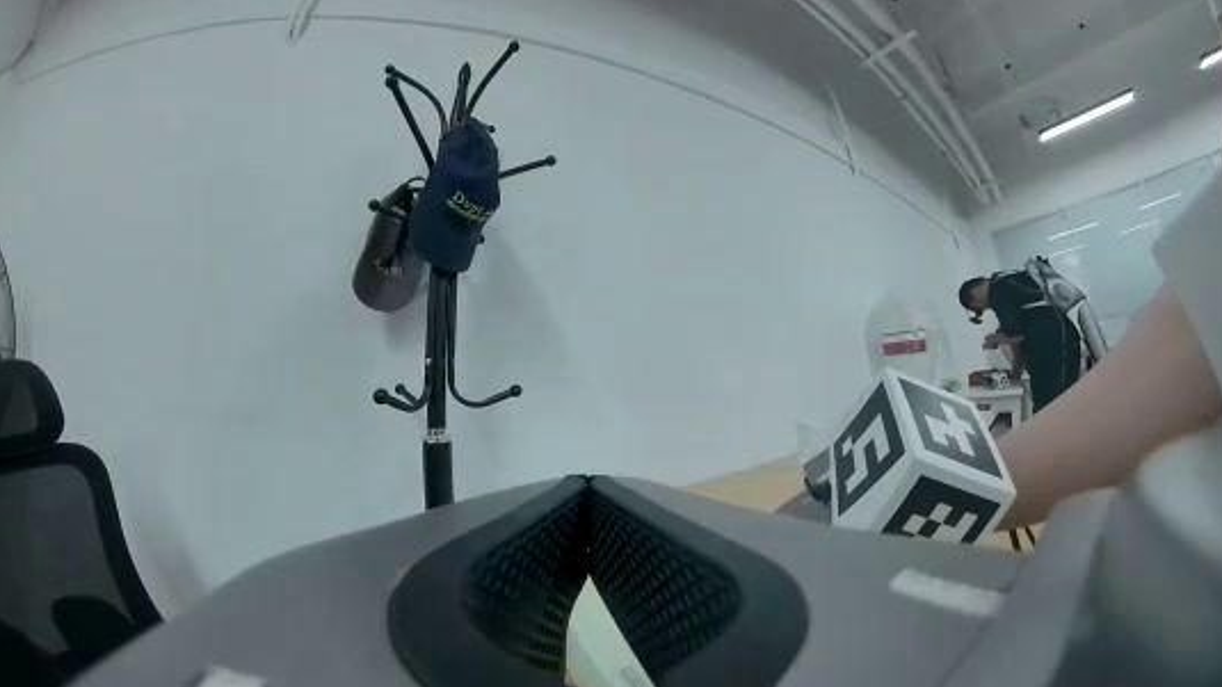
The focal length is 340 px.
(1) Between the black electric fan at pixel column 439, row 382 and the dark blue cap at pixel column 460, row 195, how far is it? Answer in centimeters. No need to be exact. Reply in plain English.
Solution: 30 centimetres or so.
